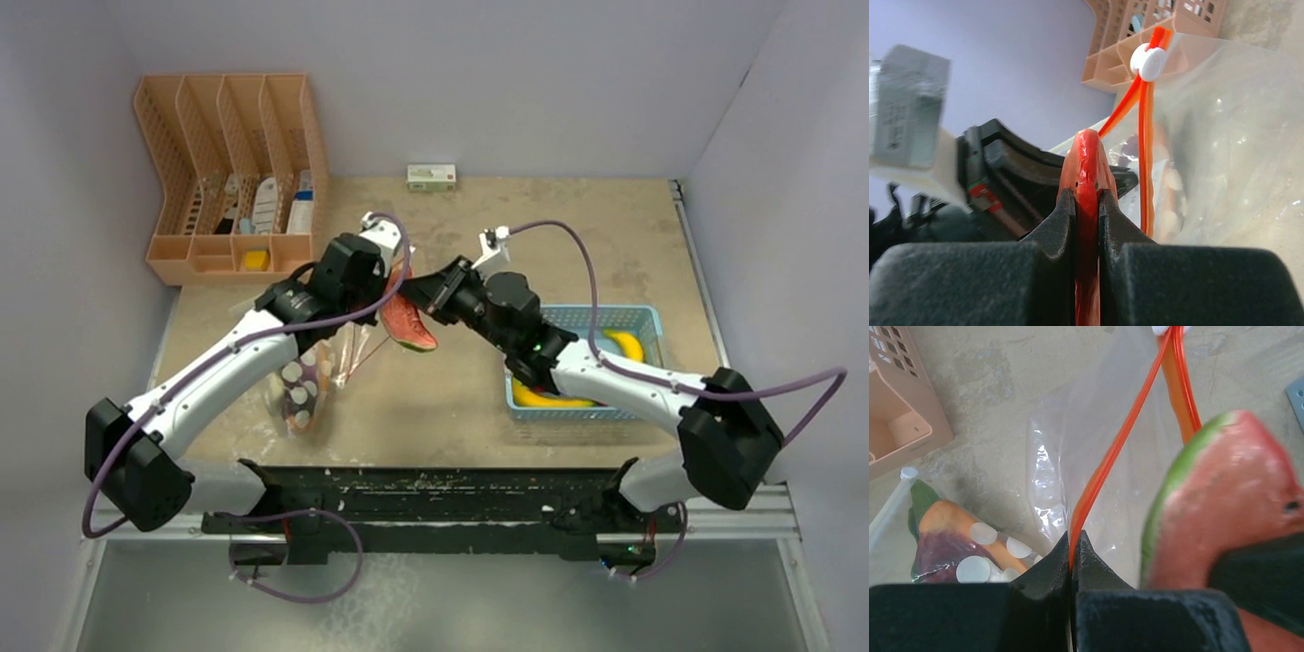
How far does the watermelon slice at (x=1222, y=489) sit from the point at (x=1038, y=490)? Measure in inches. -> ~11.5 in
How far does the point at (x=907, y=560) sit from the zip-top bag at (x=1052, y=455)? Measure in inches. -> ~7.7 in
How far does the point at (x=1269, y=446) sit from the point at (x=891, y=461)? Measure in inches. -> ~15.9 in
